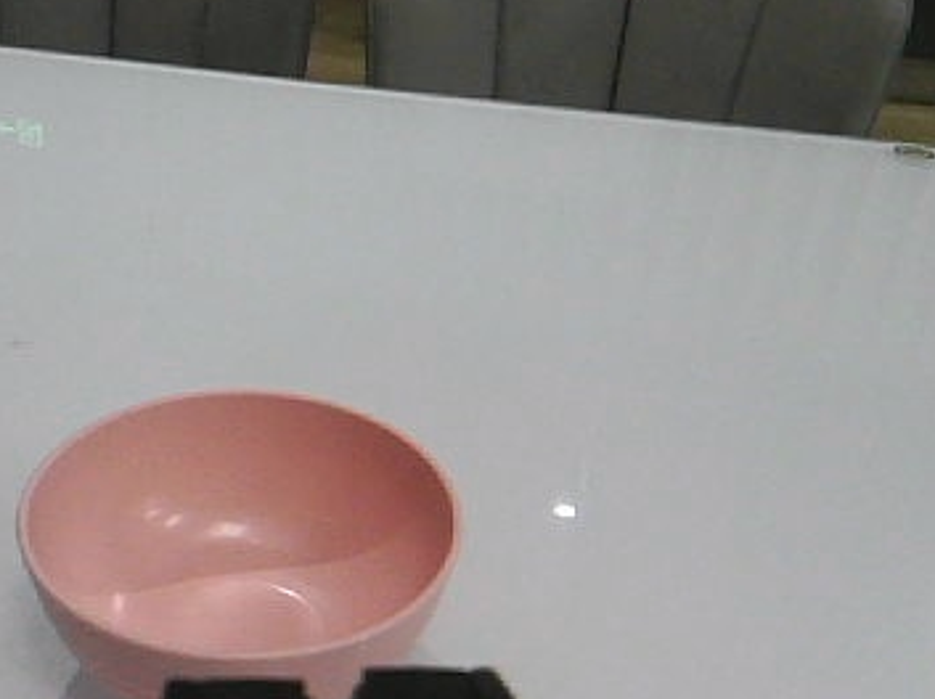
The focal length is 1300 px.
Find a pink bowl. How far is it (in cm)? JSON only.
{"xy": [231, 533], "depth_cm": 45.3}
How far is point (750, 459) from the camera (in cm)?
53.9
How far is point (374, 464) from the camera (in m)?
0.444
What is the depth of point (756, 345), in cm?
62.0
